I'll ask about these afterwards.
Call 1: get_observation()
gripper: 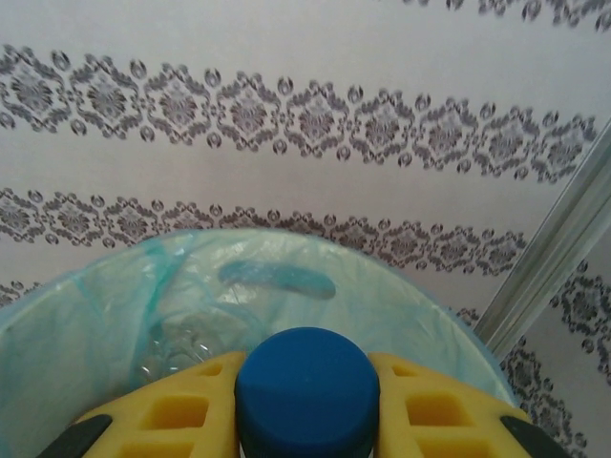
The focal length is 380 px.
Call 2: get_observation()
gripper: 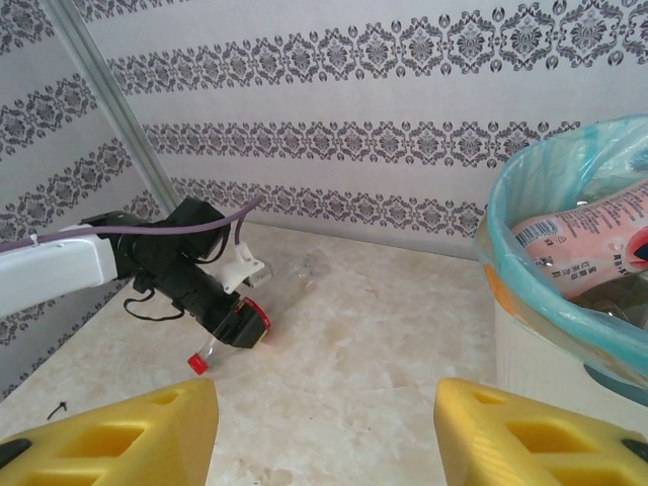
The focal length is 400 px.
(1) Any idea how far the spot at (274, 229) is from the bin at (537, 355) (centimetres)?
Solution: 64.7
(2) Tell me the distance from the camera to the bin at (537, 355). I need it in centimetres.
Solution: 27.8
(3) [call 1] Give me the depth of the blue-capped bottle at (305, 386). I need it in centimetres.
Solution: 7.8
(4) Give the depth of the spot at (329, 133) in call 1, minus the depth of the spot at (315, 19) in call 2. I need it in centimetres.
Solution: -19.5
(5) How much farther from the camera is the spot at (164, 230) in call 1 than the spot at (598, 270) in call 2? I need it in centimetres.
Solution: 10.8
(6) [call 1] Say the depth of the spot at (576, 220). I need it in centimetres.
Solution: 38.3
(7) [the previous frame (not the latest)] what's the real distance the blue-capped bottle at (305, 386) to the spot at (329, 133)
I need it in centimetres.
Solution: 29.1
